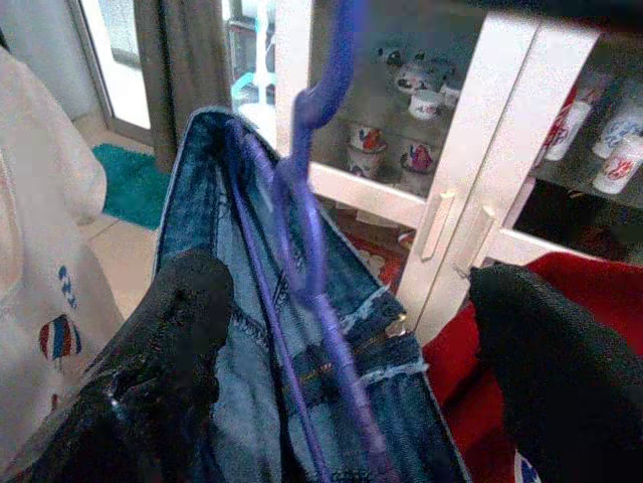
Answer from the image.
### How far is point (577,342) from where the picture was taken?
0.069 m.

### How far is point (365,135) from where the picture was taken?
0.765 m.

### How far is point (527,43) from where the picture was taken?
0.478 m.

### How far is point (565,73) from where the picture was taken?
0.482 m.

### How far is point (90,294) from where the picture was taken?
0.417 m.

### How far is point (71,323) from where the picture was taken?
0.365 m.

